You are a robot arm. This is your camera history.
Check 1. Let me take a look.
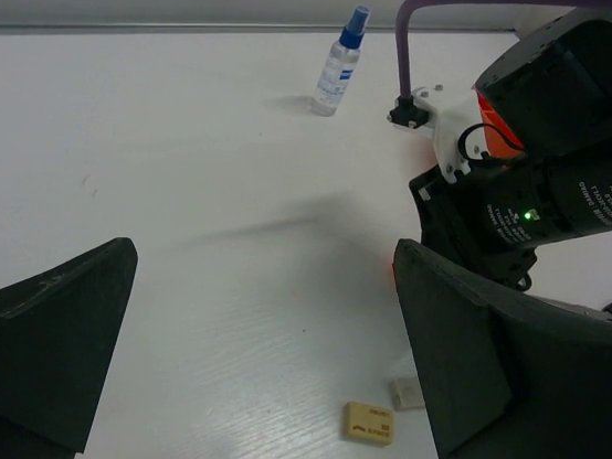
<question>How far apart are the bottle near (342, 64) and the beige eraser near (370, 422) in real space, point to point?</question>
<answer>It comes to 13.1 inches.</answer>
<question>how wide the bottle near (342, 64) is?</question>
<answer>Roughly 1.2 inches.</answer>
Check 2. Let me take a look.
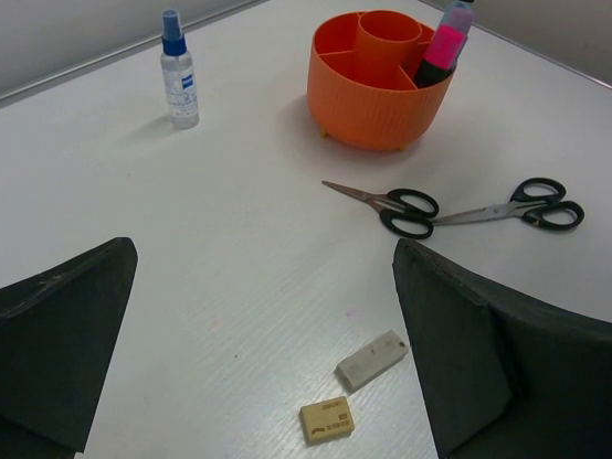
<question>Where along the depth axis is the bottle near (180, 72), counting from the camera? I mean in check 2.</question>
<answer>It's 16.8 inches away.</answer>
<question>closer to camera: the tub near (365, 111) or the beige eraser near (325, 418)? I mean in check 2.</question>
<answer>That's the beige eraser.</answer>
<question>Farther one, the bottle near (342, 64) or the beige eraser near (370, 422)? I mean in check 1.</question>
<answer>I'd go with the bottle.</answer>
